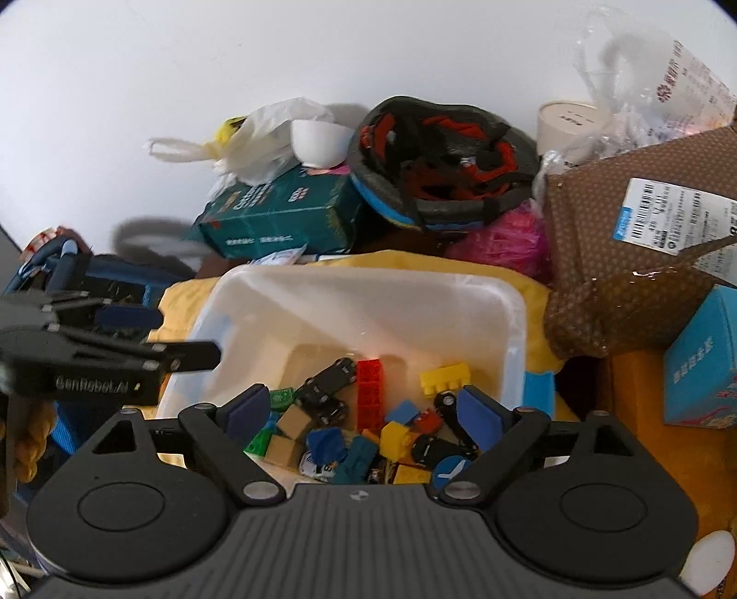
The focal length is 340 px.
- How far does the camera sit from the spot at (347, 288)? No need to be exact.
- 29 cm.
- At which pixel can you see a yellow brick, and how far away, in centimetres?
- (444, 378), 32 cm
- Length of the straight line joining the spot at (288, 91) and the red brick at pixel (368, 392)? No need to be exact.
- 49 cm.
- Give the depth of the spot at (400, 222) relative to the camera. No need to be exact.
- 42 cm.
